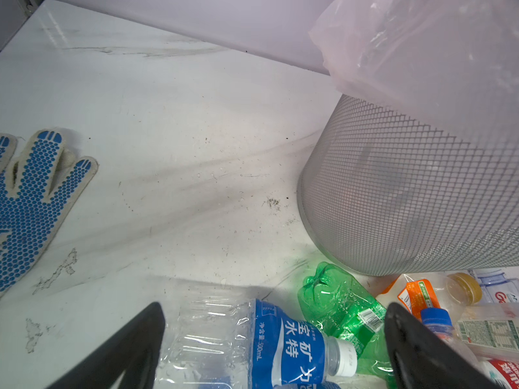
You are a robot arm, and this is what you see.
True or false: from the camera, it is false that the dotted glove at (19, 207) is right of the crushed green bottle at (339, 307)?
true
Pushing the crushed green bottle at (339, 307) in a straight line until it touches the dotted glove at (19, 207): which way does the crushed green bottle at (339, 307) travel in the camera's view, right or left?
left
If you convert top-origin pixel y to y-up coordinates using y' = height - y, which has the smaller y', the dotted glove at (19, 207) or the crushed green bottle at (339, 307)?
the crushed green bottle
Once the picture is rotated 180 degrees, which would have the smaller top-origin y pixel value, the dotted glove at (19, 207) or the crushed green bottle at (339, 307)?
the crushed green bottle
